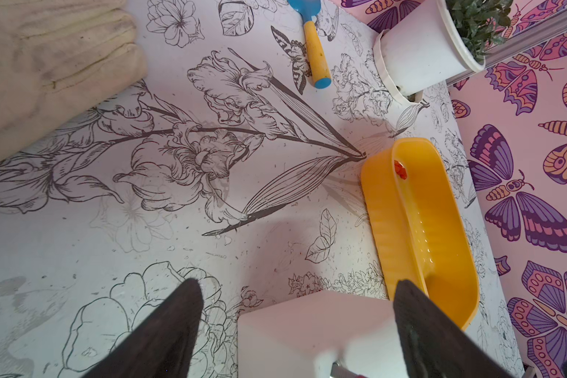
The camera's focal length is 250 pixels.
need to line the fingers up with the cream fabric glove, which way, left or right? left
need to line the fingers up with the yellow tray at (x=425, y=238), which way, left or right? right
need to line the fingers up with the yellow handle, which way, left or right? right
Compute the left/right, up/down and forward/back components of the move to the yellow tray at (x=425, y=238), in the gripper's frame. 0.222 m right; 0.232 m down; 0.263 m forward
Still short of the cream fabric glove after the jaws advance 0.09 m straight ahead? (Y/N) Y
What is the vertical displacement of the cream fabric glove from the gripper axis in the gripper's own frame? 0.068 m up
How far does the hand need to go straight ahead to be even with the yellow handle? 0.323 m
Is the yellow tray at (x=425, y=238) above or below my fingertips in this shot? above
